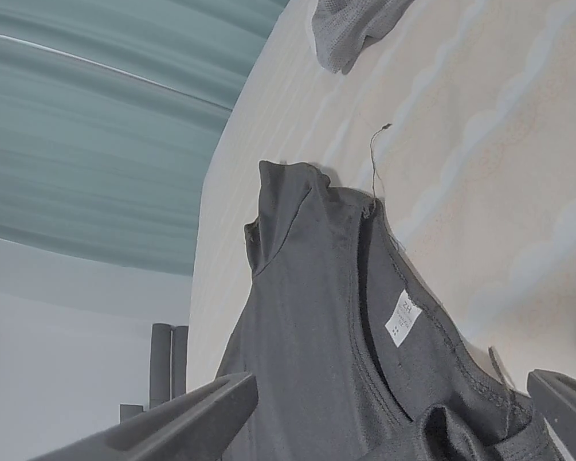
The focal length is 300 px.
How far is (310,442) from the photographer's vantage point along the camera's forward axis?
23.6cm

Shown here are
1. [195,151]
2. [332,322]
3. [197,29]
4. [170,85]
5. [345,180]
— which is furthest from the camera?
[195,151]

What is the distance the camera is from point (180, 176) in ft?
6.182

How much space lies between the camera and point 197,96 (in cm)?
148.5

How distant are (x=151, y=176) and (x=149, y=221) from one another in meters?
0.433

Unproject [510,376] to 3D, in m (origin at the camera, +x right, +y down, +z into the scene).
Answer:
(0.096, 0.068, 0.099)

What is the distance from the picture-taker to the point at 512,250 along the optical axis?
112 mm

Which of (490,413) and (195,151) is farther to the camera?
(195,151)

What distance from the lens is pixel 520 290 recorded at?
105mm

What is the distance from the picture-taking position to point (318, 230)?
0.946ft

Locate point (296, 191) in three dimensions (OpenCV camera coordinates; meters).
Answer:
(0.010, -0.046, 0.356)

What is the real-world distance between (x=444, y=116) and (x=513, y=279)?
0.118 metres

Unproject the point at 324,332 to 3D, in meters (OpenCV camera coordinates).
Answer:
(0.028, 0.087, 0.246)

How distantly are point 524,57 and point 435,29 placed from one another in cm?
10.2

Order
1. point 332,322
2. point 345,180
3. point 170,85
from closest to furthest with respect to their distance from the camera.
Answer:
point 332,322 < point 345,180 < point 170,85

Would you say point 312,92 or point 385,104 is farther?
point 312,92

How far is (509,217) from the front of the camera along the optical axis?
0.117 metres

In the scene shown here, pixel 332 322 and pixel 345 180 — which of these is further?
pixel 345 180

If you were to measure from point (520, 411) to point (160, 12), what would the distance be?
164.9cm

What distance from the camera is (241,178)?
0.716 m

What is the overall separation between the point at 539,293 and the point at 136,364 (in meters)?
2.632

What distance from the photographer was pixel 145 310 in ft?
7.821

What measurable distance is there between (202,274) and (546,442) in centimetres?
96.5
